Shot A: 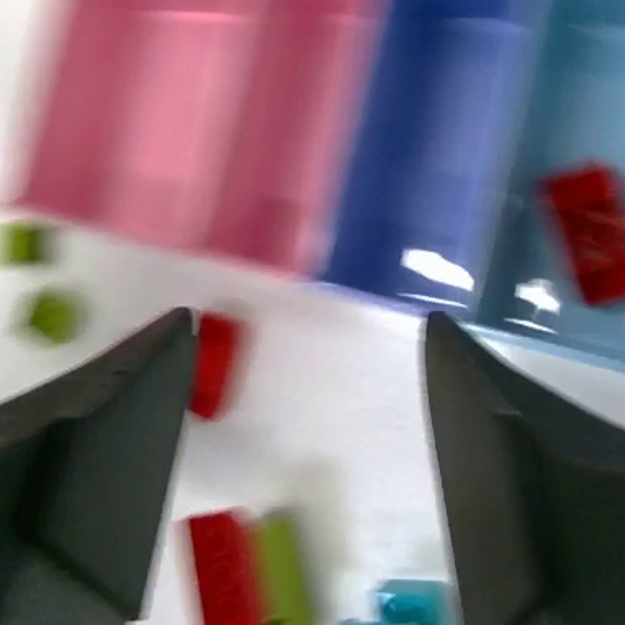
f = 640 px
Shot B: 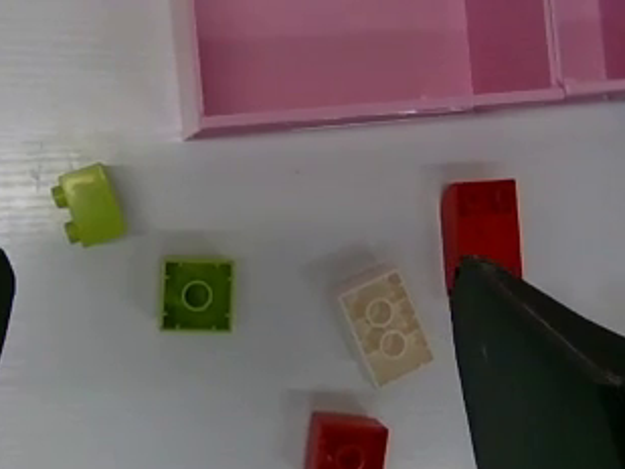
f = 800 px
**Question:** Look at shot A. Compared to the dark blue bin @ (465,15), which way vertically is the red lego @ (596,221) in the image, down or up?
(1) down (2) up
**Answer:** 1

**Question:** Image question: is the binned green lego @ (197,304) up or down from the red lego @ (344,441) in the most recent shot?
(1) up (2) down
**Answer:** 1

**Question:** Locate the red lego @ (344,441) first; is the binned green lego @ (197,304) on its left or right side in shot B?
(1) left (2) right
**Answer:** 1

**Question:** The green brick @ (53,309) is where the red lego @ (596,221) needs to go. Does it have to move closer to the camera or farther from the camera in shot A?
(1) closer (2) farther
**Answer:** 2

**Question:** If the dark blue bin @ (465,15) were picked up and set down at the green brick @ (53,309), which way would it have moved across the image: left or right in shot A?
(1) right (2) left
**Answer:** 2

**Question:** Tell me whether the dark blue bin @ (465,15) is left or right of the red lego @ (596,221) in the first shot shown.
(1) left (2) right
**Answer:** 1

